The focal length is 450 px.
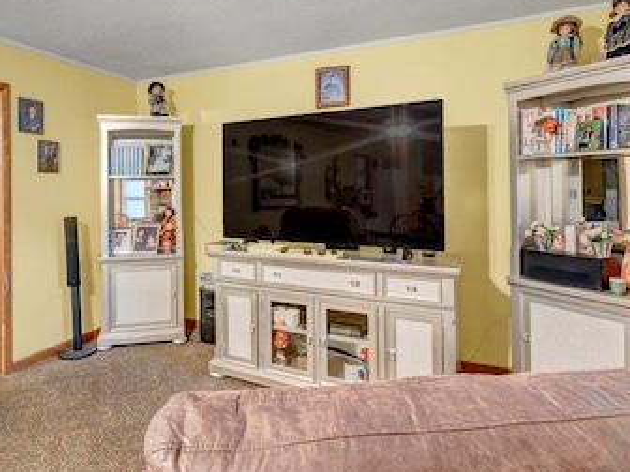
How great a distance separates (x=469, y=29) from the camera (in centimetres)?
298

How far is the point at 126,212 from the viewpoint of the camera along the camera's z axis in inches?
143

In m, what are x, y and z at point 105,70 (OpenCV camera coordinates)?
(-1.85, -1.46, 3.50)

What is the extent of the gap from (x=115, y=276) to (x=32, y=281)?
60 cm

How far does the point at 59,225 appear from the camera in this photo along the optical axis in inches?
129

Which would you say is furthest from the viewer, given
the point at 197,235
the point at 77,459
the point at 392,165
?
the point at 197,235

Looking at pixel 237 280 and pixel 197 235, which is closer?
pixel 237 280

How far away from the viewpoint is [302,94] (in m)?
3.48

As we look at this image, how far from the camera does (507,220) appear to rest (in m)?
3.08

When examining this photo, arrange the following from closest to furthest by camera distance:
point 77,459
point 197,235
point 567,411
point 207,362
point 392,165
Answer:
point 567,411, point 77,459, point 392,165, point 207,362, point 197,235

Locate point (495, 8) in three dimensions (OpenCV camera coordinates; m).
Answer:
(1.04, -1.37, 2.69)

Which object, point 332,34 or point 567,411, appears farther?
point 332,34

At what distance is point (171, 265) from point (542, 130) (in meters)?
2.73

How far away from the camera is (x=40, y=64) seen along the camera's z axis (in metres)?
2.96

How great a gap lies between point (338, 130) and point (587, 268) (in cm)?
148

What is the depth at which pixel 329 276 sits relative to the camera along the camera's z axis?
9.27ft

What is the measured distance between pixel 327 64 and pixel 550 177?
167cm

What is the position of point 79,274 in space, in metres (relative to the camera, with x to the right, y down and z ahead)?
(-1.85, 0.29, 3.28)

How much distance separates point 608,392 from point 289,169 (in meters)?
2.32

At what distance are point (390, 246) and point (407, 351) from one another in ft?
1.93

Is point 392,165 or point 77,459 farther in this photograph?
point 392,165

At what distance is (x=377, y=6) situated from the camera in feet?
8.38

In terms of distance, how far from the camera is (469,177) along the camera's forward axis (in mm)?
3150
